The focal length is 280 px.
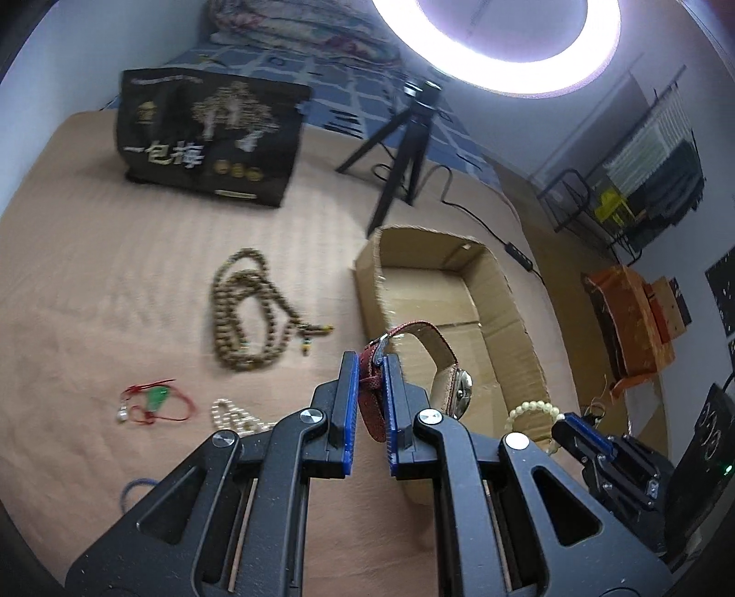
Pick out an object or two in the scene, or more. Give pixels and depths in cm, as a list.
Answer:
- cardboard box [367, 294]: 26.3 cm
- black bag [206, 137]: 22.8 cm

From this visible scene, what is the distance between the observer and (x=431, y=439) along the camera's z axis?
0.240 ft

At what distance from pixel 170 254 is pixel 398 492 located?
31.1cm

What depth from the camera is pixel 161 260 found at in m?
0.222

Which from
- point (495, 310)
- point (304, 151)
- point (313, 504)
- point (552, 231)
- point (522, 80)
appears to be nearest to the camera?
point (313, 504)

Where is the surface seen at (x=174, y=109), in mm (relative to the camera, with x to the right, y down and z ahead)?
(-201, -186, 194)

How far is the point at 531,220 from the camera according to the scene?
141.4 centimetres

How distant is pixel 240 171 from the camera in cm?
26.0

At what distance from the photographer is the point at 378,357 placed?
0.119m

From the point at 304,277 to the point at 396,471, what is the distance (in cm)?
23.4

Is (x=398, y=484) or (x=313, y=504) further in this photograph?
(x=398, y=484)

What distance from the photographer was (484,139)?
154.0 cm

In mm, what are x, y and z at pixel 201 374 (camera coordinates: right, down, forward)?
(-137, 69, 195)

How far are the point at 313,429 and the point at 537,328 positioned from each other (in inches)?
17.18

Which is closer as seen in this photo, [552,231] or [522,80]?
[522,80]

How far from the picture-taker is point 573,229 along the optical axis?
1677 mm

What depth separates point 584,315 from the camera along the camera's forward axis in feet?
3.900

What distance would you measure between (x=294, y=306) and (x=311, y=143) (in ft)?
0.941
